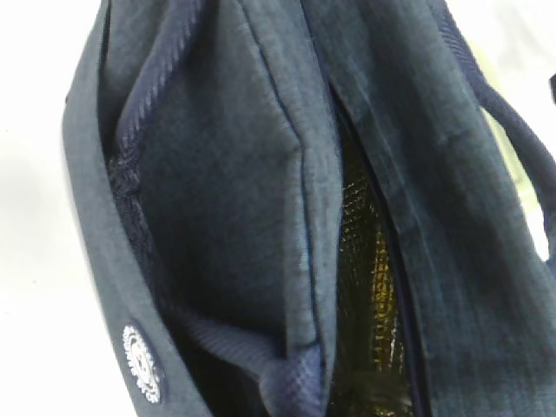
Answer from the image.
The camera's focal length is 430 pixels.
The distance from the camera to point <4, 334> is 23.0 cm.
Point <42, 42> lies at a distance from point <77, 246> of about 13.6 cm.
Measured from the camera, point <42, 42> is 28.0 cm away.
Point <3, 388> lies at roughly 22.3 cm from the camera.
The distance between the lens and point <89, 302> is 24.8 cm.
The distance of point <10, 149> from point <89, 302> is about 10.2 cm.
